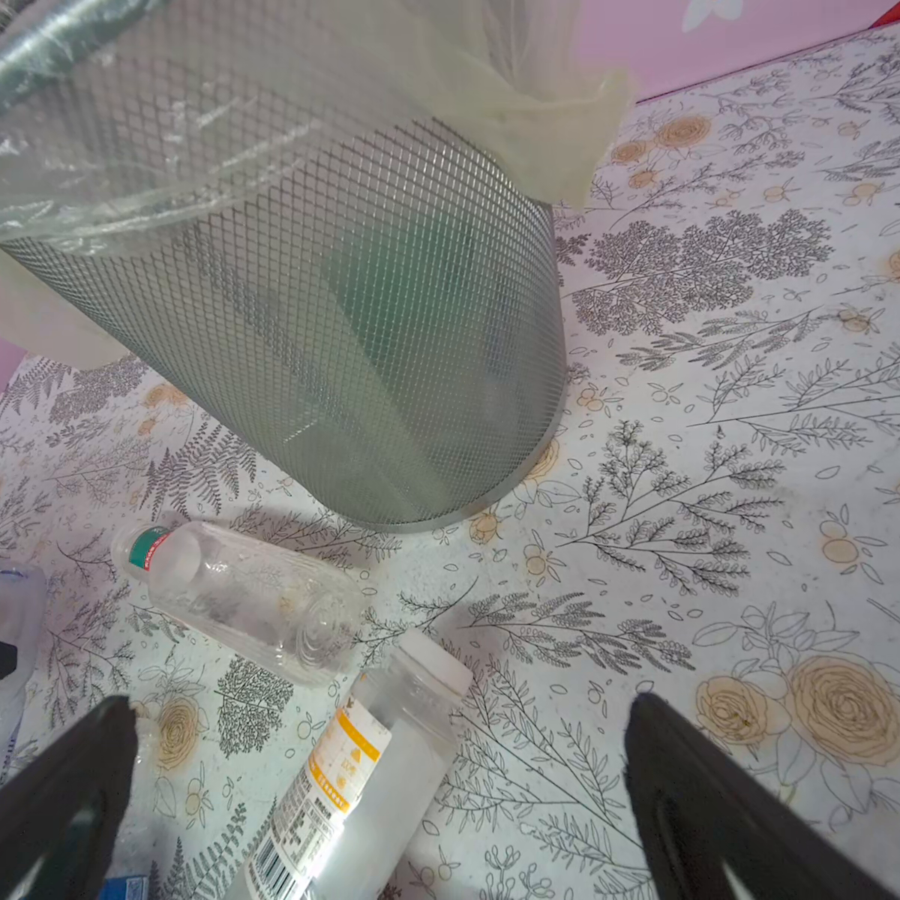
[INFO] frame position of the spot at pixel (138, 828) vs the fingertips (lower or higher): lower
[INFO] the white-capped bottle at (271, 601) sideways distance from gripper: 8 centimeters to the left
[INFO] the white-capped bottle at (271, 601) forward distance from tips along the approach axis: 20 centimeters
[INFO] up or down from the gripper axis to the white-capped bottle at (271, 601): down
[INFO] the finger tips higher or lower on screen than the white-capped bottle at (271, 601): lower
